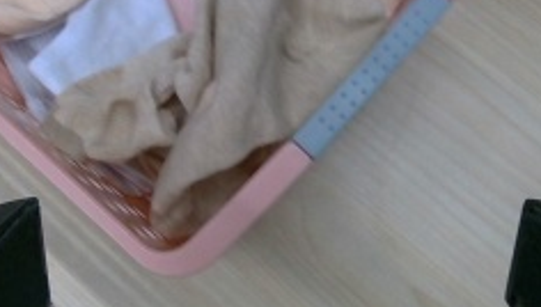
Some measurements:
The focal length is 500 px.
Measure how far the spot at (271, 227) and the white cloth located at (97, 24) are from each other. around 13.1 cm
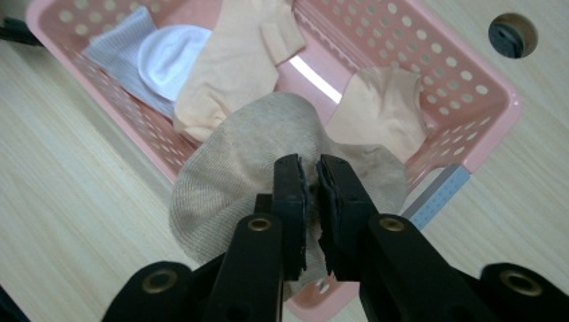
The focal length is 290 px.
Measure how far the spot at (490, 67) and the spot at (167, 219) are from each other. around 28.5 cm
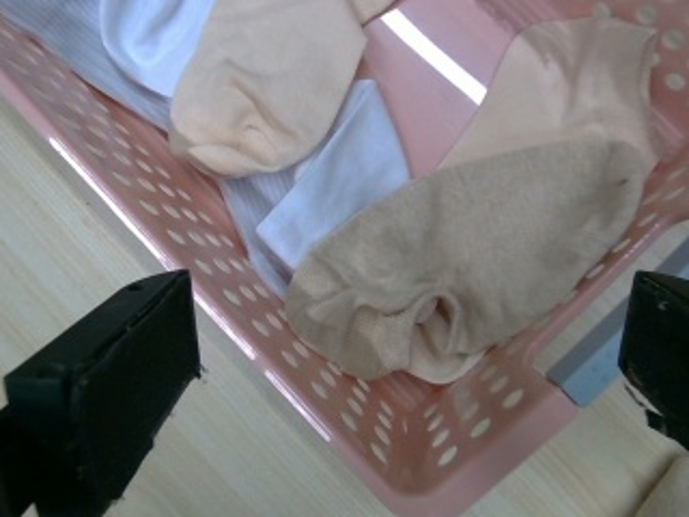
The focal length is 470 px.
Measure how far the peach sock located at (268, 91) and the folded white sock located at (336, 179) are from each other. around 5.1 cm
